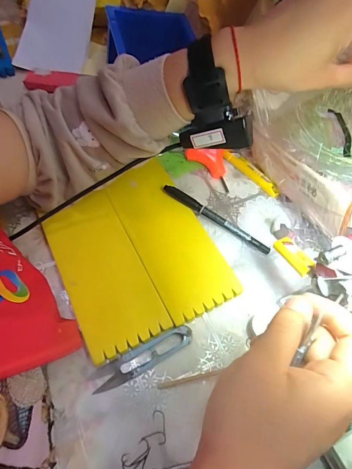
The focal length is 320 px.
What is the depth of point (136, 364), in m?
0.296
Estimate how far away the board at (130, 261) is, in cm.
35.1
